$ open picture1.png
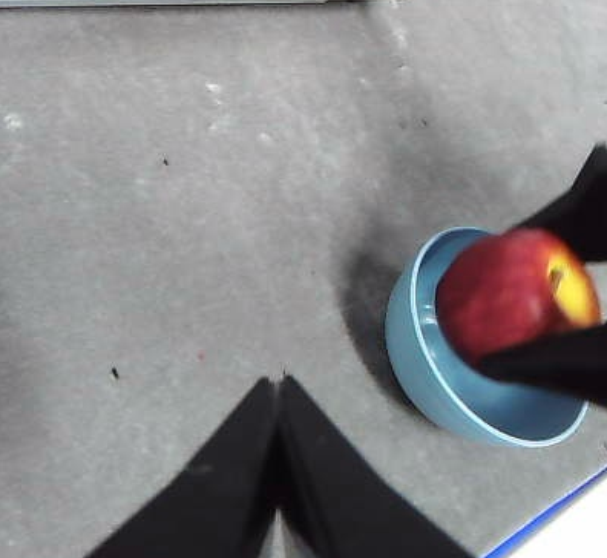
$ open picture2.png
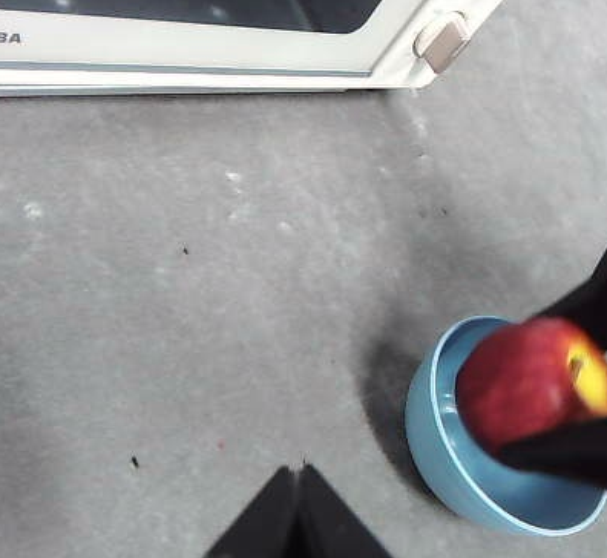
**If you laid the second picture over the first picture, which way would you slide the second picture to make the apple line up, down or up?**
Up.

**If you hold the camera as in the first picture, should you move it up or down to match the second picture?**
Up.

